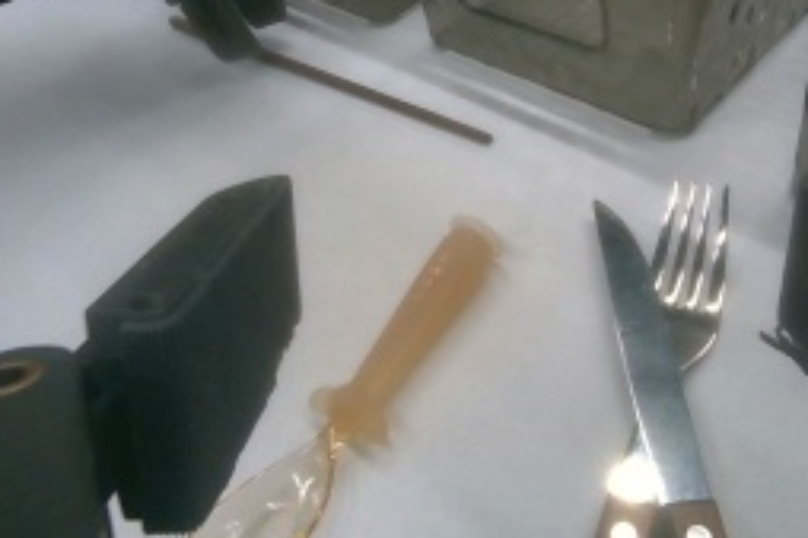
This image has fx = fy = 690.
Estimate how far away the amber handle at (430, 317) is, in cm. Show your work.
Actual size ≈ 8.1 cm
Edges: (337, 432), (494, 240)
Size in the image = √((494 - 337)² + (432 - 240)²) = 248 px
Depth = focal length × actual size / size in the image = 690 × 8.1 / 248 = 22.5 cm
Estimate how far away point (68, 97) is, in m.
0.38
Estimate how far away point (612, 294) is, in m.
0.22
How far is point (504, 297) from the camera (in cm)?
23.4
